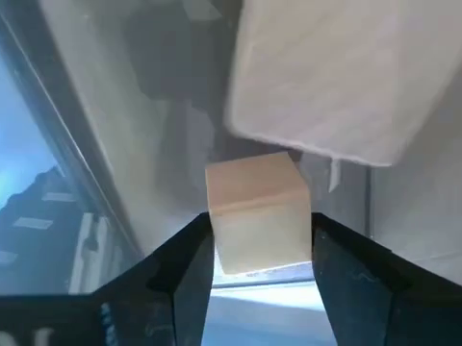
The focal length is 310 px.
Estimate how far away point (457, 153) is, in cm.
11.4
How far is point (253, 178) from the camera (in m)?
0.10
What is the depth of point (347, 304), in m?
0.08
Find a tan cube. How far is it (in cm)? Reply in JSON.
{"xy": [255, 213], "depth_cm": 9.2}
